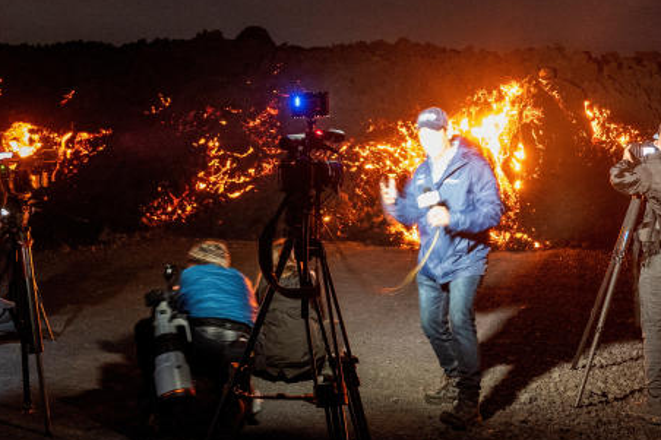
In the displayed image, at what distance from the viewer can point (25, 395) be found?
575 centimetres

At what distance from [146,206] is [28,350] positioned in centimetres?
999

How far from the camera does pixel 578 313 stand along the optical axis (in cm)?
892

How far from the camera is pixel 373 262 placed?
11.8 meters

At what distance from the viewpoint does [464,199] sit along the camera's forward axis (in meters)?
5.46

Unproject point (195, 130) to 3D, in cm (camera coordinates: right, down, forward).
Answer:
(-276, -182, 1591)

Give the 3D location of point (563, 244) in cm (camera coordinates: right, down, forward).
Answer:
(392, 40, 1334)

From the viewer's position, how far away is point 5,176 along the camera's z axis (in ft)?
16.0

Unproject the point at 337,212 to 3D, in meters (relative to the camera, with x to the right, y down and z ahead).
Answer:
(0.12, -0.14, 14.03)

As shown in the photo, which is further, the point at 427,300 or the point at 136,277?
the point at 136,277

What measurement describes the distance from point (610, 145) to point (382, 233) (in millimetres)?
4326

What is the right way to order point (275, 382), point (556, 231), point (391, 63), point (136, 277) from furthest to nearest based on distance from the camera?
point (391, 63), point (556, 231), point (136, 277), point (275, 382)

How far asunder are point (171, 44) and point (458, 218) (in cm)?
1360

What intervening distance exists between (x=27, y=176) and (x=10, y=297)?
2206 millimetres

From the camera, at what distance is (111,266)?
1116 cm

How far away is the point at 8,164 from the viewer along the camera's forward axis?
16.3 ft

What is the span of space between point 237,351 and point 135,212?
10738 mm

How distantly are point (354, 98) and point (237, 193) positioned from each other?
120 inches

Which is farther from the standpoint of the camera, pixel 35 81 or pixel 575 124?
pixel 35 81

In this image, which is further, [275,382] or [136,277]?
[136,277]

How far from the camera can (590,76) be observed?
47.5ft

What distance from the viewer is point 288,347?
236 inches

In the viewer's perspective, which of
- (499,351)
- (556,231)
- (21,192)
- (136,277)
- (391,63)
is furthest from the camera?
(391,63)
